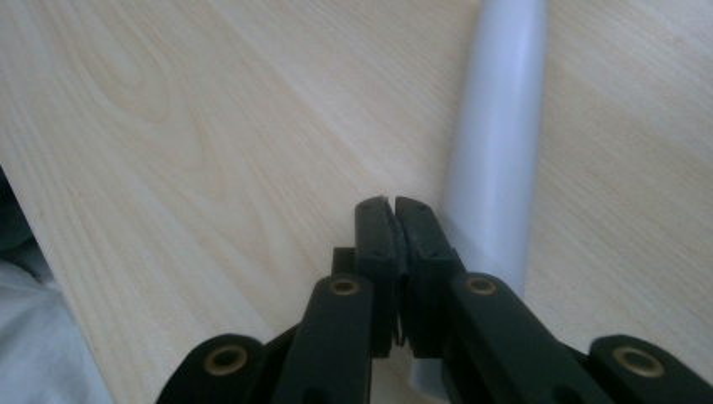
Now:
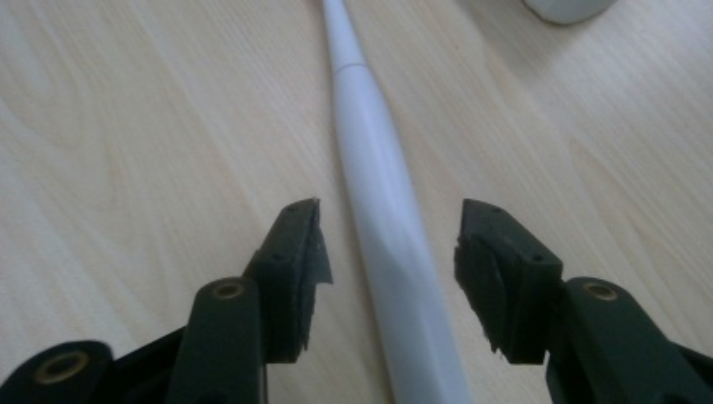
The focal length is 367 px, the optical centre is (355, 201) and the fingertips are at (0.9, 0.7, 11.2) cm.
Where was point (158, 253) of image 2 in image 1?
[253, 202]
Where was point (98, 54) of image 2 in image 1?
[175, 36]
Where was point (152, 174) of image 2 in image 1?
[236, 128]
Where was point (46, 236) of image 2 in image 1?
[147, 202]
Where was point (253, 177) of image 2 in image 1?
[339, 113]
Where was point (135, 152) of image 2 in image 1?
[218, 112]
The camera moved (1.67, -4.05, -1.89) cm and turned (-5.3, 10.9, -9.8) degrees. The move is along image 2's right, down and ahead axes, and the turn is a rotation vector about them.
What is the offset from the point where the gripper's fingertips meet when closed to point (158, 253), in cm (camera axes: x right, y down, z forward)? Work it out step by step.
Match in image 1: (253, 202)
Lens distortion: small
Corrected for the turn = (253, 202) rotated by (5.3, -10.9, 9.8) degrees = (176, 142)
Parallax in y = 142 - 253 = -111 px
Pixels from centre = 142 - 201 = -59 px
Depth = (focal length * move down - pixels from centre * move ahead) / parallax = (367 * (-4.05) - (-59) * (-1.89)) / (-111) = (-1486.35 - 111.51) / (-111) = -1597.86 / (-111) = 14.4 cm
Right of the camera = (x - centre x) * depth / focal length = (158 - 355) * 14.4 / 367 = -7.7 cm
Down from the camera = (y - centre y) * depth / focal length = (253 - 201) * 14.4 / 367 = 2.0 cm
From the fingertips = (right, down, depth) - fingertips = (-7.7, 2.0, 14.4) - (0.9, 0.7, 11.2) = (-8.6, 1.3, 3.2) cm
Would closing now pinch that exact spot? no
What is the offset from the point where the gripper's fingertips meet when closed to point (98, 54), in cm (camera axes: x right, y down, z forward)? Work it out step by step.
Match in image 1: (175, 36)
Lens distortion: small
Corrected for the turn = (175, 36) rotated by (5.3, -10.9, 9.8) degrees = (106, -70)
Parallax in y = -70 - 54 = -124 px
Pixels from centre = -70 - 201 = -271 px
Depth = (focal length * move down - pixels from centre * move ahead) / parallax = (367 * (-4.05) - (-271) * (-1.89)) / (-124) = (-1486.35 - 512.19) / (-124) = -1998.54 / (-124) = 16.1 cm
Right of the camera = (x - centre x) * depth / focal length = (98 - 355) * 16.1 / 367 = -11.3 cm
Down from the camera = (y - centre y) * depth / focal length = (54 - 201) * 16.1 / 367 = -6.4 cm
From the fingertips = (right, down, depth) - fingertips = (-11.3, -6.4, 16.1) - (0.9, 0.7, 11.2) = (-12.2, -7.1, 4.9) cm
Would closing now pinch that exact spot? no
